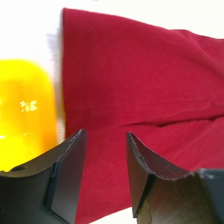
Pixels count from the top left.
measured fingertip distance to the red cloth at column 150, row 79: 0.09 metres
